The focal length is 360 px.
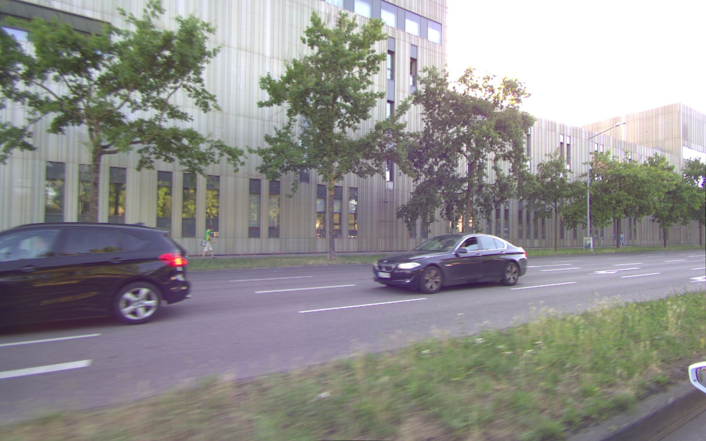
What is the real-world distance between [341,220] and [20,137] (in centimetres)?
1758

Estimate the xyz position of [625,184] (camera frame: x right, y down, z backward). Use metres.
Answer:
(24.15, -3.32, -32.42)

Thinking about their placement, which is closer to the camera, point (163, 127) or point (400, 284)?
point (400, 284)

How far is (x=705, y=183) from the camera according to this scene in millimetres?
42037

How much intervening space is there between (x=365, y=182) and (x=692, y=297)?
2247 centimetres

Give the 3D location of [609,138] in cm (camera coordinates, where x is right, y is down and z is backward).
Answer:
(3313, -1057, -4716)

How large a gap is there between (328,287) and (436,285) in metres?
2.77

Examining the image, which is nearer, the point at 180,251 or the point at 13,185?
the point at 180,251

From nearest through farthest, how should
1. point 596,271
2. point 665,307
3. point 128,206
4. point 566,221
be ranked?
1. point 665,307
2. point 596,271
3. point 128,206
4. point 566,221

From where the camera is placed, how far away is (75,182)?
1869cm

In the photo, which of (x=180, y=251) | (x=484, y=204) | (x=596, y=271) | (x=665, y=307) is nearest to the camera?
(x=665, y=307)

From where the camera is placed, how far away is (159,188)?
20870 mm

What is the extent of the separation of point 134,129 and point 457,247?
14125 millimetres

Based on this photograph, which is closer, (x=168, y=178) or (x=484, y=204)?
(x=168, y=178)

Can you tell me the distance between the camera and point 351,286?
31.3ft

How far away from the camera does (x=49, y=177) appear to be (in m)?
18.3

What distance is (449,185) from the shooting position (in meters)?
20.6

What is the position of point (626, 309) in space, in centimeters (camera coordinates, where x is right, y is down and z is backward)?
(389, 120, -521)

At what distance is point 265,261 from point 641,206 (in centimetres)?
3634

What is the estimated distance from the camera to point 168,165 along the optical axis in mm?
20880

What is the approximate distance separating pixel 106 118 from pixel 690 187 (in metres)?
49.9

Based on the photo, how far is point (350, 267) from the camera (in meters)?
15.4

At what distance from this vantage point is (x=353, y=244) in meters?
27.1
